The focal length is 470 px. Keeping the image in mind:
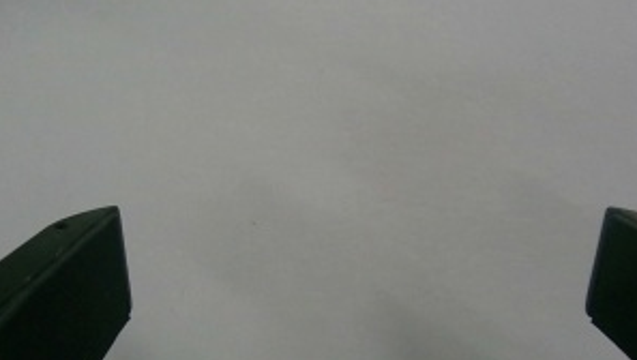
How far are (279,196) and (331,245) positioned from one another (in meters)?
0.029

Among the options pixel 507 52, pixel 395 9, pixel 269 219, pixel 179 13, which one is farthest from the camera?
pixel 179 13

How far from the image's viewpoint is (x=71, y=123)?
215mm

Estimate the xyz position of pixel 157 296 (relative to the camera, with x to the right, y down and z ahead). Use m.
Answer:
(-0.059, 0.043, 0.169)

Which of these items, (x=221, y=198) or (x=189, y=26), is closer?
(x=221, y=198)

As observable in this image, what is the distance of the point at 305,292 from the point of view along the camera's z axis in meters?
0.162

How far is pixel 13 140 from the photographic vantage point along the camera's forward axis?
0.705 ft

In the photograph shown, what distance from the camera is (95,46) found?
9.37 inches

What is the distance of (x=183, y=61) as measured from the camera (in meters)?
0.224

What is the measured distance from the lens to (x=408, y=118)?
0.626ft

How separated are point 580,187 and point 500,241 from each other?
0.036 metres

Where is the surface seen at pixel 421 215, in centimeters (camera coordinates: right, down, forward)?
(3.7, 1.3, 17.0)

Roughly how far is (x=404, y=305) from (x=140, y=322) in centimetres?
9.4

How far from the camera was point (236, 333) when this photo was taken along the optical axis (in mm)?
158

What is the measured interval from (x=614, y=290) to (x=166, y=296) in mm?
140

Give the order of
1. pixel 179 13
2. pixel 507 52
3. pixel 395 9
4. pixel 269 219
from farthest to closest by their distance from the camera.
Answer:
pixel 179 13 > pixel 395 9 > pixel 507 52 > pixel 269 219

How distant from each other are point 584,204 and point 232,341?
131 millimetres

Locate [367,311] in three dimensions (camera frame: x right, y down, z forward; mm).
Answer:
(17, 45, 156)

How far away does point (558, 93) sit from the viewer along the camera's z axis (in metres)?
0.187

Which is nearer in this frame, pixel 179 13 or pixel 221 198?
pixel 221 198

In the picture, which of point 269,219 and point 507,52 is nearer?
point 269,219

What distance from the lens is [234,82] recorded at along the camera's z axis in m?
0.213

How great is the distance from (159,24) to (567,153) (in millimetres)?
197
